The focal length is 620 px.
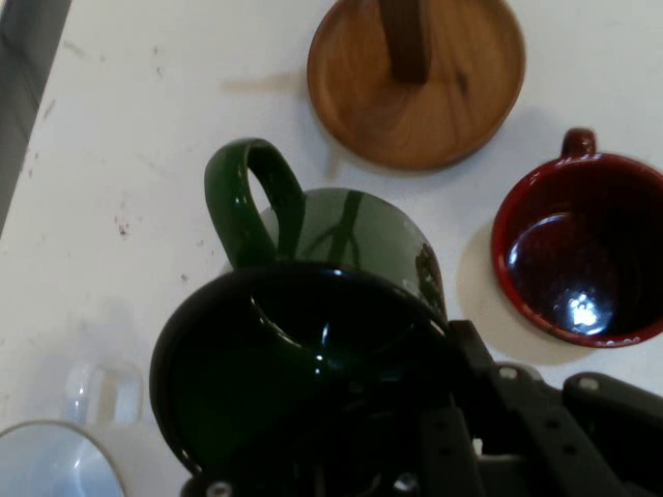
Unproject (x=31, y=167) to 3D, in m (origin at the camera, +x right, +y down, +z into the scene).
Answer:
(-0.238, -0.064, 0.501)

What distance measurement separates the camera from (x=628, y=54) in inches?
16.65

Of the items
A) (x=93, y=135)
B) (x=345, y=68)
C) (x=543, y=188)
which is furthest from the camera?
(x=93, y=135)

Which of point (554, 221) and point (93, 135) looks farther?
point (93, 135)

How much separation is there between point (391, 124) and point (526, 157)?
0.307 feet

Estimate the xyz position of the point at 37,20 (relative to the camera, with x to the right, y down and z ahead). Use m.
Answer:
(-0.250, -0.194, 0.537)

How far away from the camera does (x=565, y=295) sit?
0.387 metres

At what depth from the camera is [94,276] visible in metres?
0.467

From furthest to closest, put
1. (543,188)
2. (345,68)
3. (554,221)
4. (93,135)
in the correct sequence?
(93,135) → (345,68) → (554,221) → (543,188)

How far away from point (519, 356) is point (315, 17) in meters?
0.291

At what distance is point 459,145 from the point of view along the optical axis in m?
0.417

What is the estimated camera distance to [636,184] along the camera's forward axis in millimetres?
332

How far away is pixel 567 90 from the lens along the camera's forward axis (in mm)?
426

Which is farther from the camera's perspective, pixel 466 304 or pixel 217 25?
pixel 217 25

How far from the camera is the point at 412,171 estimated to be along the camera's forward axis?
17.13 inches

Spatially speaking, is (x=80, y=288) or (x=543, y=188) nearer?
(x=543, y=188)

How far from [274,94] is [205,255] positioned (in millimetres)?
132

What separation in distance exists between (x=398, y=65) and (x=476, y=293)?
157 millimetres

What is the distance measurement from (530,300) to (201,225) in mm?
235

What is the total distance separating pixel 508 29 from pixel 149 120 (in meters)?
0.272

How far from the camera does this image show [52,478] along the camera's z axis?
0.390m

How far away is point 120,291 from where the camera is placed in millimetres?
459

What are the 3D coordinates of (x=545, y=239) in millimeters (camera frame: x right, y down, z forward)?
(134, -5, 397)
